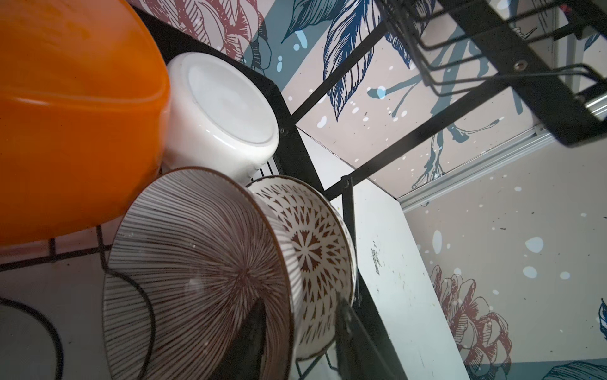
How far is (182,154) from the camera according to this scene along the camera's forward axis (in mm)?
156

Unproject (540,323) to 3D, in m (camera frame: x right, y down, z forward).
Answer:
(0.515, 0.275, 0.458)

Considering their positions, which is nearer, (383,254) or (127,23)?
(127,23)

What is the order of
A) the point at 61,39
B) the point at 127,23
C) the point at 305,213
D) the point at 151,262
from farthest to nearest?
1. the point at 305,213
2. the point at 151,262
3. the point at 127,23
4. the point at 61,39

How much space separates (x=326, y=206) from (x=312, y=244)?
61 mm

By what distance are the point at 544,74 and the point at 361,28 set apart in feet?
0.965

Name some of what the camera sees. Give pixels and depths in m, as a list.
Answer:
- glossy orange straight-sided bowl [75,125]: 0.077 m
- white straight-sided bowl [223,111]: 0.164 m
- rounded black-and-white patterned bowl [315,250]: 0.180 m
- rounded striped bowl [196,257]: 0.135 m

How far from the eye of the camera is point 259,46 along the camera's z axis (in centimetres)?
34.9

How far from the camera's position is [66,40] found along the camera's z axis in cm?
8.0

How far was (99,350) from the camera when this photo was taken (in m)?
0.117

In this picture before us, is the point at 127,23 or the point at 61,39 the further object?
the point at 127,23

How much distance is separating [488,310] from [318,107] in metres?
0.617

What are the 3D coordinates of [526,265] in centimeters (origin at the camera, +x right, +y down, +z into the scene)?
(52.9, 17.3, 50.0)

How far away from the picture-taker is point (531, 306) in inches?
18.70

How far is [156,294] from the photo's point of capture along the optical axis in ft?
0.417

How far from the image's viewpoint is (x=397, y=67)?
0.409 metres

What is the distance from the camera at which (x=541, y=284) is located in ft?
1.556

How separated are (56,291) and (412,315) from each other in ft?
1.569
